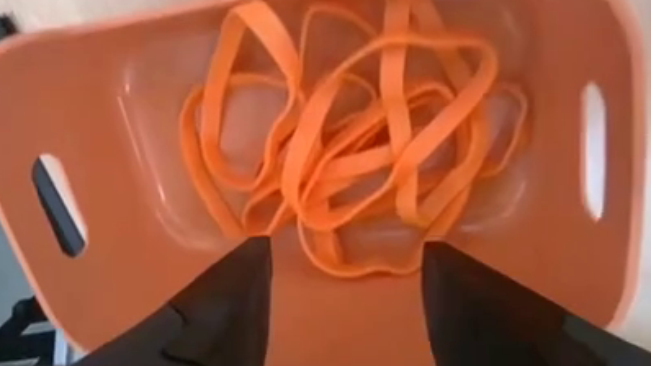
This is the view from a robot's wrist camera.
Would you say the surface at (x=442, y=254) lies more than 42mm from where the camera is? yes
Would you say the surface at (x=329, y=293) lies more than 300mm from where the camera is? no
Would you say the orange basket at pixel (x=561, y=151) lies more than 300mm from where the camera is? no
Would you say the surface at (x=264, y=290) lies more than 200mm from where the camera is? no
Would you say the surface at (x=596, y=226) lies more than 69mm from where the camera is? yes
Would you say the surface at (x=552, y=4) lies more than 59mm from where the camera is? yes
